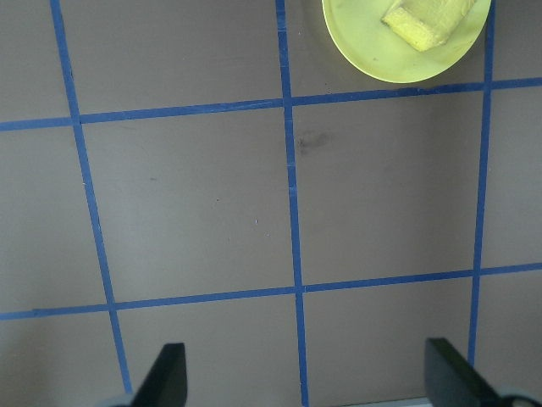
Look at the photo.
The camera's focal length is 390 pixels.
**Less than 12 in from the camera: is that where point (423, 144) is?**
No

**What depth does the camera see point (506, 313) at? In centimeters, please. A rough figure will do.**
It's 54 cm away.

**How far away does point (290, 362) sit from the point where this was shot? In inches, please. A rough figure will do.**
21 in, roughly.

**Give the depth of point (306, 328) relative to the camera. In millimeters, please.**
It's roughly 529 mm from the lens.

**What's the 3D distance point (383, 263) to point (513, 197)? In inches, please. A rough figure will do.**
Straight line: 7 in.

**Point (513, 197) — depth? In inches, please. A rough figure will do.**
19 in, roughly.

